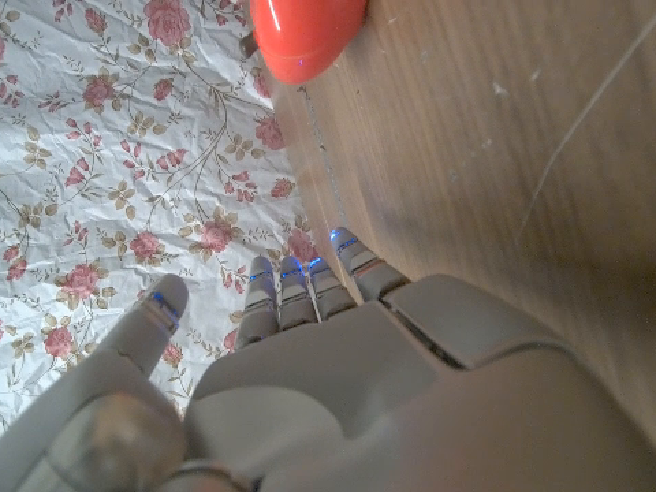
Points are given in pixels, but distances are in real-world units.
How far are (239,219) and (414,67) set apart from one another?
1.456 feet

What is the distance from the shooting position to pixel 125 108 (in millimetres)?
512

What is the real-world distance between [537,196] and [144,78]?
64.6 centimetres

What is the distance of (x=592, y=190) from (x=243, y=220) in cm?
50.0

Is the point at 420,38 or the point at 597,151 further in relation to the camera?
the point at 420,38

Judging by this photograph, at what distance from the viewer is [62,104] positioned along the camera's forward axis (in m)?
0.492

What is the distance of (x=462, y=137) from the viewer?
124mm

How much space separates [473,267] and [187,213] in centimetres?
49.1

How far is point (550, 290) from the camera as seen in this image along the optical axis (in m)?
0.109

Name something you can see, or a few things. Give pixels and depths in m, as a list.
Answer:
- red ball (305, 33): 0.139 m

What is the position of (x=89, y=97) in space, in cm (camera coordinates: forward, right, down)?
(50.4, -43.5, -24.9)

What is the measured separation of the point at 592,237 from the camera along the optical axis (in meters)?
0.091

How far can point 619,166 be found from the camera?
80mm

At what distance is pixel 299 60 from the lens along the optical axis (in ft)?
0.486

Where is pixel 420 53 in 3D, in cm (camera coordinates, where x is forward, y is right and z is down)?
(13.2, 3.6, -7.1)

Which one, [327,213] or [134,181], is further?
[134,181]

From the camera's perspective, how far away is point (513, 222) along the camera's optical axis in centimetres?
11.4

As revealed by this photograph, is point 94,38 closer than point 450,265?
No
